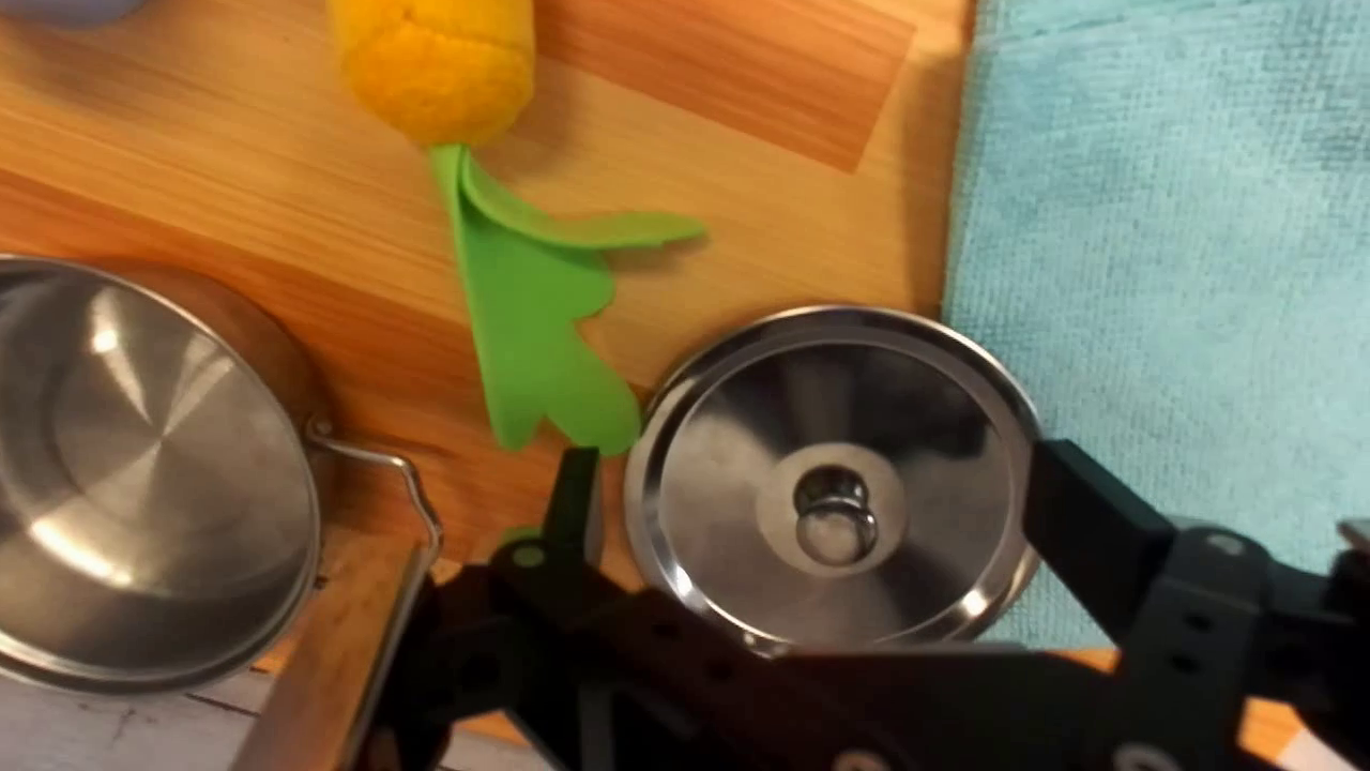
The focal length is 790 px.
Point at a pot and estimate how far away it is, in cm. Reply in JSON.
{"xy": [168, 448], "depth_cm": 18.6}
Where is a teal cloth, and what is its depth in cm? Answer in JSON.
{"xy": [1158, 282], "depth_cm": 16.8}
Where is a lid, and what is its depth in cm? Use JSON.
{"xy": [825, 485], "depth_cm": 18.8}
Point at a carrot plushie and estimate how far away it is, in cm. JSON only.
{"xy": [440, 57], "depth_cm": 12.5}
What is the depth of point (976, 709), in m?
0.083
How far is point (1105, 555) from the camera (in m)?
0.127
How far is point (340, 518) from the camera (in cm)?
19.6
